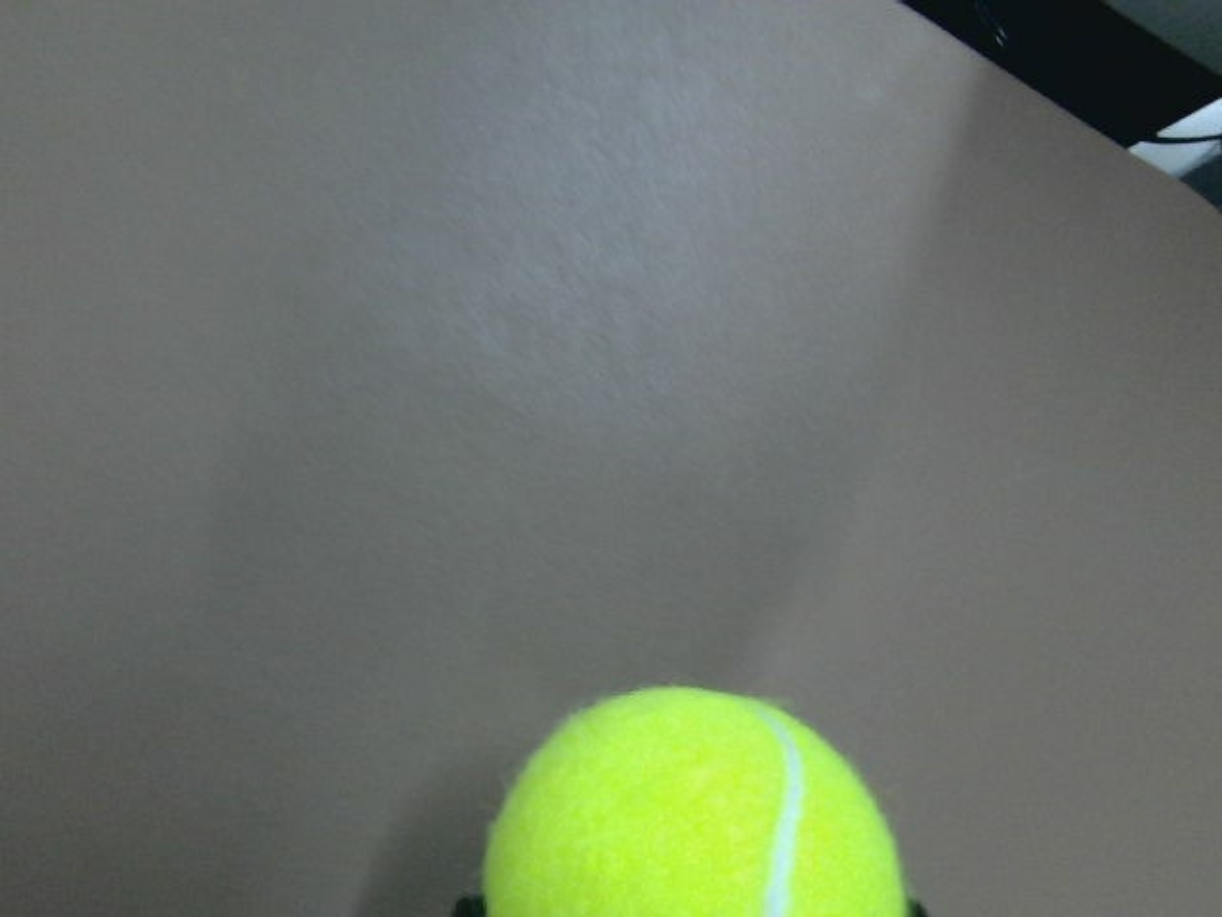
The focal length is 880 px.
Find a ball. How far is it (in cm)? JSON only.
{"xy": [676, 801], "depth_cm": 12.7}
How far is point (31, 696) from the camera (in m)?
0.217
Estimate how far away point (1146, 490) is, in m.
0.282
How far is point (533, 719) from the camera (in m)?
0.237
